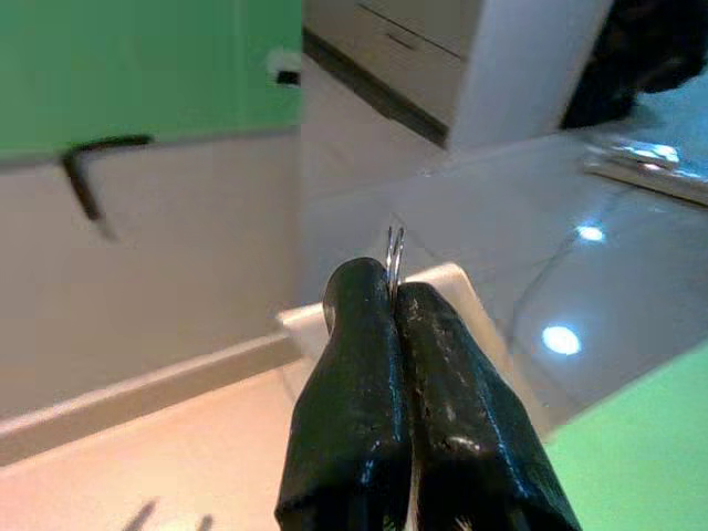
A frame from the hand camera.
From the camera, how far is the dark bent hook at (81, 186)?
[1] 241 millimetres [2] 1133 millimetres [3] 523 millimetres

[3] 523 millimetres

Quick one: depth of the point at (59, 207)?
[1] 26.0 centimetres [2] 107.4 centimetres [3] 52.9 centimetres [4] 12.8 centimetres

[3] 52.9 centimetres

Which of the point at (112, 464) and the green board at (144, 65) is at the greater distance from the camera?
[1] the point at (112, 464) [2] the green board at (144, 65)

[1] the point at (112, 464)

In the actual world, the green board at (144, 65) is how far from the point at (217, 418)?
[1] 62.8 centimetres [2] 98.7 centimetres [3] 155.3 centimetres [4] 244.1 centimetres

[1] 62.8 centimetres

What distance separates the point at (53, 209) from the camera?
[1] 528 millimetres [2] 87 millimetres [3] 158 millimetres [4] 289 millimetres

[1] 528 millimetres

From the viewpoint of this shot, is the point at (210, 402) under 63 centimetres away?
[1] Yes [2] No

[2] No

